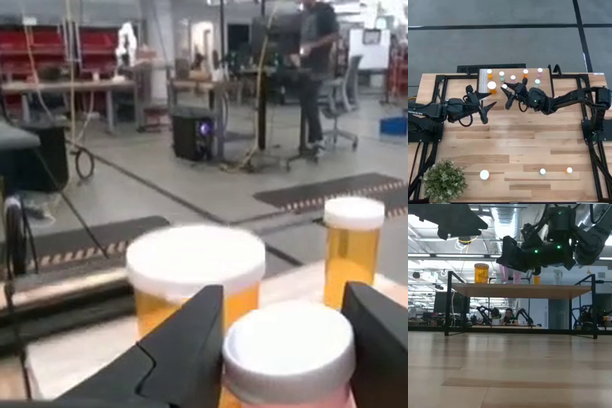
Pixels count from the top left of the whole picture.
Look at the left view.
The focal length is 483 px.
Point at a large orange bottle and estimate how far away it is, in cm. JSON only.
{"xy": [194, 261], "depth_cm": 15.0}
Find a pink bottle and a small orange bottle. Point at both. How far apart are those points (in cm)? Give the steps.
Pink bottle: pixel (285, 389), depth ≈ 8.9 cm
Small orange bottle: pixel (352, 255), depth ≈ 22.1 cm
Gap in the image plane ≈ 4.7 cm
Depth gap = 22.1 - 8.9 = 13.2 cm
Total distance = √(gap in the image plane² + depth gap²) = √(4.7² + 13.2²) = 14.0 cm
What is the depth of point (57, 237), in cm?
297.7
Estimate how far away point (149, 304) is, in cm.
14.9
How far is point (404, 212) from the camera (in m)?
3.411
